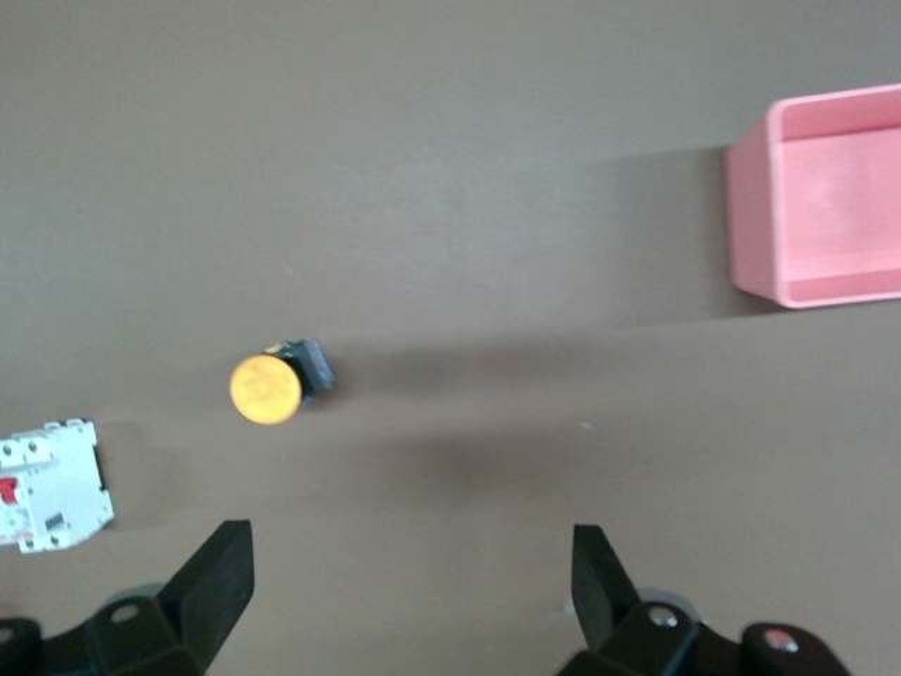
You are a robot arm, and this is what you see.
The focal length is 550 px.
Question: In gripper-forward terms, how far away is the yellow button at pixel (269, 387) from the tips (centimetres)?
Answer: 14.3

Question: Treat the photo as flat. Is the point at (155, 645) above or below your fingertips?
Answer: below

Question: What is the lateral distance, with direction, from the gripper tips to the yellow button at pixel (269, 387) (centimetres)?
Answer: left 9.1

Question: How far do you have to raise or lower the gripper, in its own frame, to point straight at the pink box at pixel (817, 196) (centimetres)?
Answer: up 13.1

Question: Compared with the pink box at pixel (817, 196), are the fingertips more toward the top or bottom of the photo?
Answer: bottom

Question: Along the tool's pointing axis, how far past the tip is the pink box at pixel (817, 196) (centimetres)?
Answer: 20.2

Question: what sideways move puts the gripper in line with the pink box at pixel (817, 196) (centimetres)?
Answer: right 24.9

